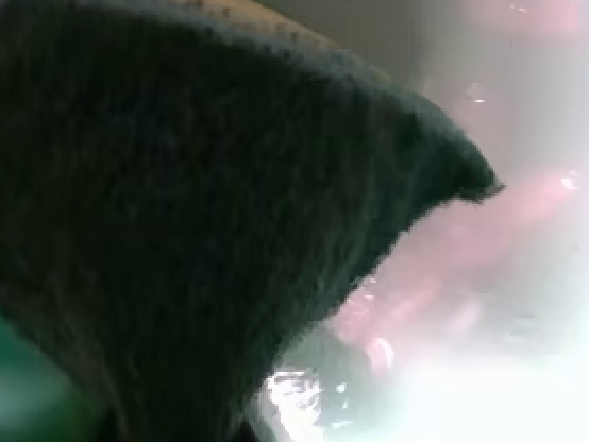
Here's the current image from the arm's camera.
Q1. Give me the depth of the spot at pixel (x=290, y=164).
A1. Approximately 3.1 in.

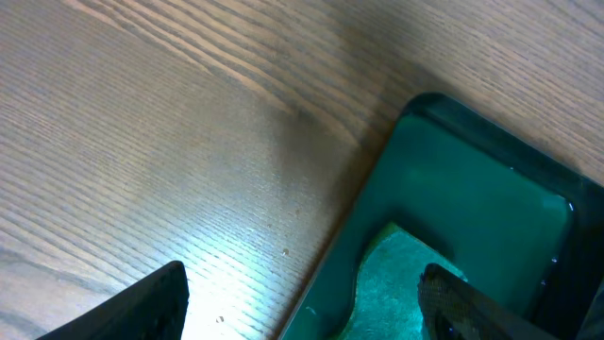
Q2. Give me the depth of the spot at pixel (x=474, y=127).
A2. Approximately 10.0 in.

